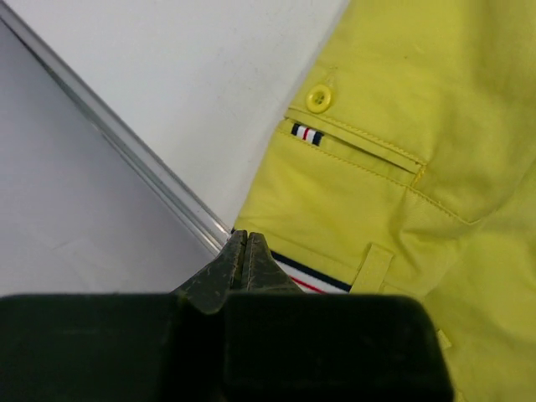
As seen in the photo, from the gripper the yellow button near (319, 98) is off to the right.
In this picture, the yellow cloth near (420, 177) is positioned, with respect to the yellow button near (319, 98), to the right.
Toward the yellow cloth near (420, 177), the yellow button near (319, 98) must move in the image in this vertical direction: down.
